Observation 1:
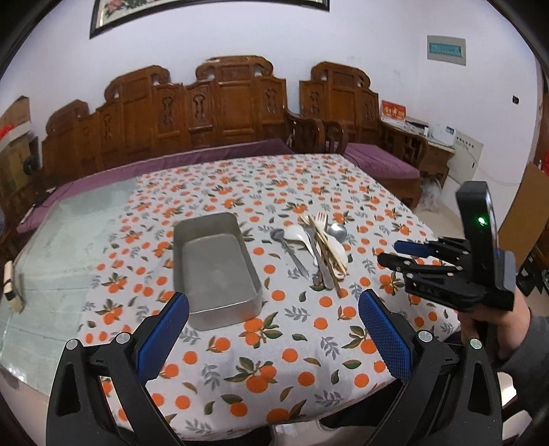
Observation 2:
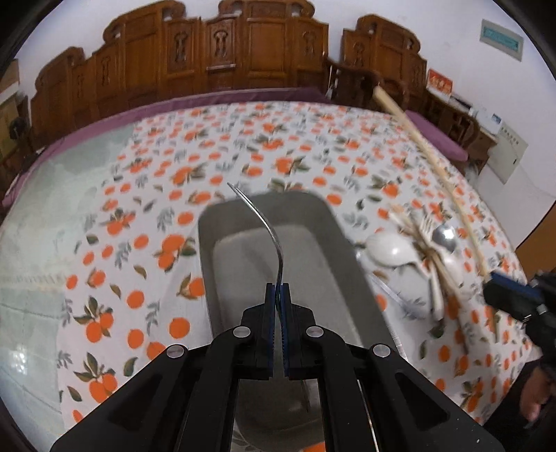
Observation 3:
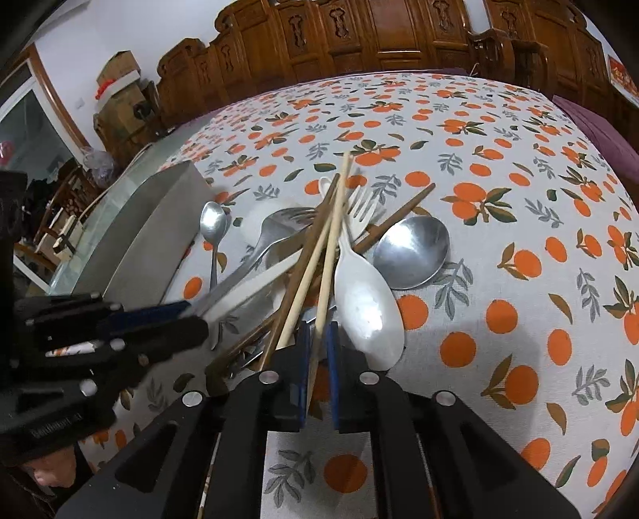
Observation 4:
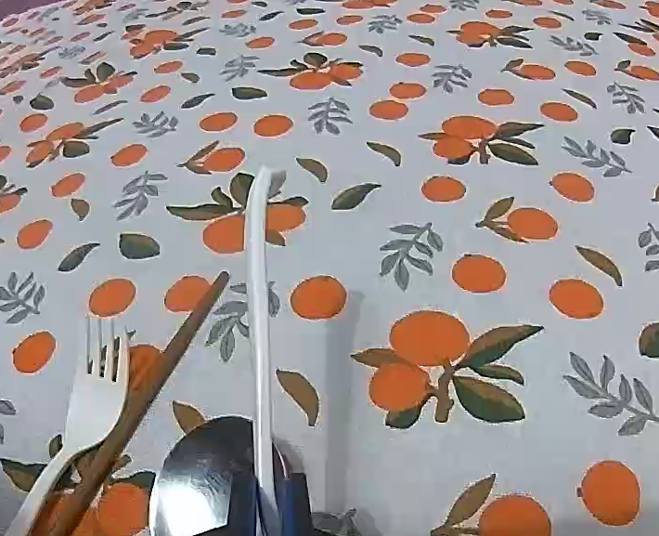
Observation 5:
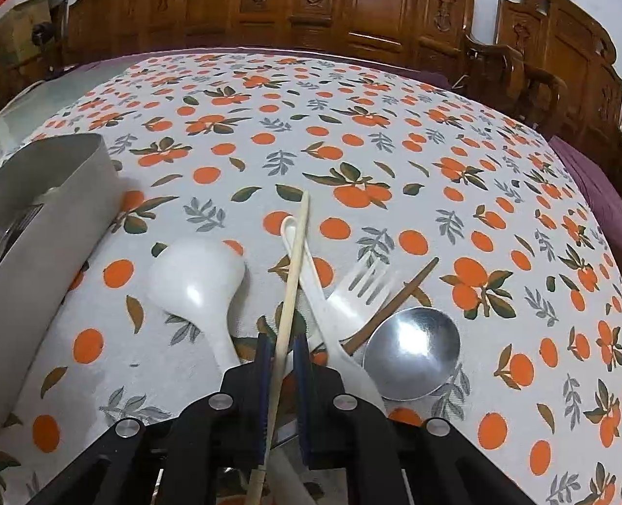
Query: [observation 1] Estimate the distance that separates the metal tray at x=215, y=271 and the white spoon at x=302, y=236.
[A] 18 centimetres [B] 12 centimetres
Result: A
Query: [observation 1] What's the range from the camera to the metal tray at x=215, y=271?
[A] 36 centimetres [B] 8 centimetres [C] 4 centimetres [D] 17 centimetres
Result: A
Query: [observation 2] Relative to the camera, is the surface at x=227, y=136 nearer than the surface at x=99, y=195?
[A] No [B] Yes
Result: A
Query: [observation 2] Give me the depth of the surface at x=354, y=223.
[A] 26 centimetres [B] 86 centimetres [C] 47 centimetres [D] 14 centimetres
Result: A
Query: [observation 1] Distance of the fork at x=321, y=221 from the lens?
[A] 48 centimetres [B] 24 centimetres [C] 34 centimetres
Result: A
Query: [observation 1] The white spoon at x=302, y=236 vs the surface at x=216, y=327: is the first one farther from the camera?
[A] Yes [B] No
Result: A
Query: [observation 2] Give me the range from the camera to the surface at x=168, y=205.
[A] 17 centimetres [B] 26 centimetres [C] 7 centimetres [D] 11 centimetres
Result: B
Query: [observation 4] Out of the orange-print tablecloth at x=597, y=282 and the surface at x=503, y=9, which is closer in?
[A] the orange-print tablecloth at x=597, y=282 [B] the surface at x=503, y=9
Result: A
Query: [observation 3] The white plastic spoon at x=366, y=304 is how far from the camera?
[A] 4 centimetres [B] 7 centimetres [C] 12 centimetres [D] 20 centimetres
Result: C
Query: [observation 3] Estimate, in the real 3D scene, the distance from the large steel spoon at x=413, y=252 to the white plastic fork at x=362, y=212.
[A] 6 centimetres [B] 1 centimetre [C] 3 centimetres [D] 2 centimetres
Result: A
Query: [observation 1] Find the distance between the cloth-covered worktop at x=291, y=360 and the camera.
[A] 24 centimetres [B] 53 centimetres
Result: A
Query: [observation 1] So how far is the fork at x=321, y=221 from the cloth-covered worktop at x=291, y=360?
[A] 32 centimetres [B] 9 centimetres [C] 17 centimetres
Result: A
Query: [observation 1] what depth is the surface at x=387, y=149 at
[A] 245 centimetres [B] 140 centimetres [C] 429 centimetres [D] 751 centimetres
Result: B
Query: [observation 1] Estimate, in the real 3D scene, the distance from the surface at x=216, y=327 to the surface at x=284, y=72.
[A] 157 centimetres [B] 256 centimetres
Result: A
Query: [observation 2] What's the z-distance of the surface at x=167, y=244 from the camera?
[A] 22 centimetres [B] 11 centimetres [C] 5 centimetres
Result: A
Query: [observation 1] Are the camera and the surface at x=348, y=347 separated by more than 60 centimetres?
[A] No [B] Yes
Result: A
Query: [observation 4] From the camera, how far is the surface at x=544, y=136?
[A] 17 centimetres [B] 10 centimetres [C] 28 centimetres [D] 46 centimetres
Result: C
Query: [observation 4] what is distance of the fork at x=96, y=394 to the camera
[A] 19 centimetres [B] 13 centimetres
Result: A
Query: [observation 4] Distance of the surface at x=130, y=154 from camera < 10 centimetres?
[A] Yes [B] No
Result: B
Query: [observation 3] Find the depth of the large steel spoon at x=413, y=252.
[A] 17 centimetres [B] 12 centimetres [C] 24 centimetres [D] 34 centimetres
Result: B
